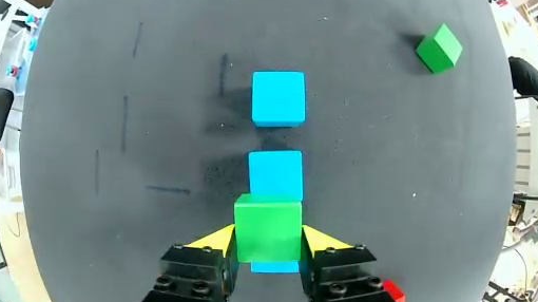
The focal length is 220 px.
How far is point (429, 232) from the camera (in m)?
0.152
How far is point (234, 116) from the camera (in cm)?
15.4
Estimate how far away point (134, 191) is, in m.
0.152
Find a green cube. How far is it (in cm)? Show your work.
Location: (268, 226)
Edges: (234, 229), (302, 229)
Size in the image = 302 - 234 = 68 px
True size ~ 3.0 cm
Distance from the camera = focal length * true size / size in the image = 220 * 3.0 / 68 = 9.7 cm
